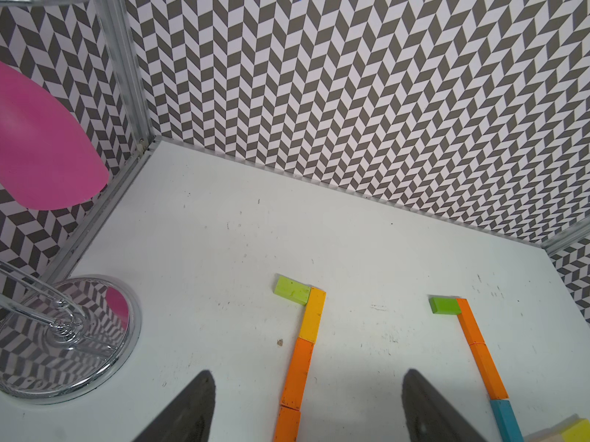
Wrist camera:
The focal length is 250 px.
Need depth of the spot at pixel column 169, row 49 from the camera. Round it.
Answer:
50 cm.
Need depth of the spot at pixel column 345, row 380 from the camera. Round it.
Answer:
38 cm.
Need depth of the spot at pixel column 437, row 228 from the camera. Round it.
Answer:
65 cm.
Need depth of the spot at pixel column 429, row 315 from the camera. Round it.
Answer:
50 cm.
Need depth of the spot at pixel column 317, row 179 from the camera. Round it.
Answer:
66 cm.
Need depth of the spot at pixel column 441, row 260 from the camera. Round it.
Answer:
60 cm.
